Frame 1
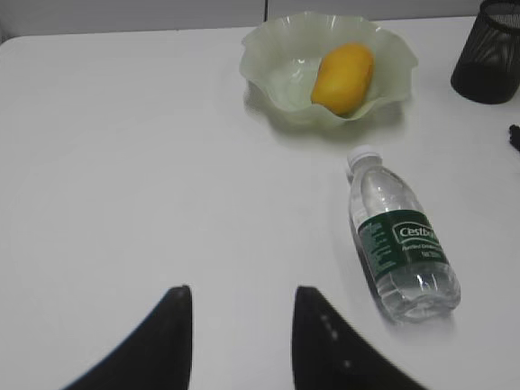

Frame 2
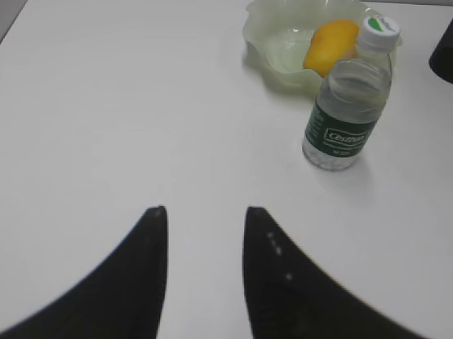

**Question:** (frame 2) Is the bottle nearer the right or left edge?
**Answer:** Right.

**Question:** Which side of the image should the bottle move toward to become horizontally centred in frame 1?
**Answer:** Left.

